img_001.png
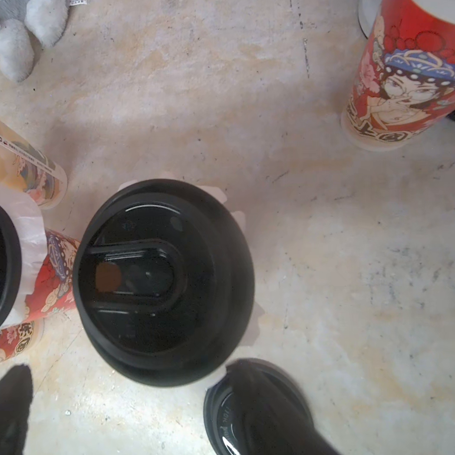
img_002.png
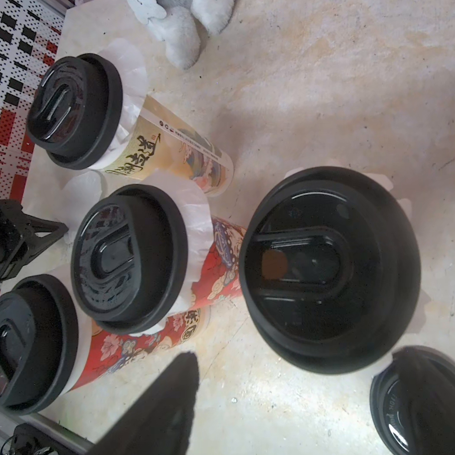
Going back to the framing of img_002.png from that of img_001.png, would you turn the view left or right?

left

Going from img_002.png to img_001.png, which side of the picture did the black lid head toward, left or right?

left

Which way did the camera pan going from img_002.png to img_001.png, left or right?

right

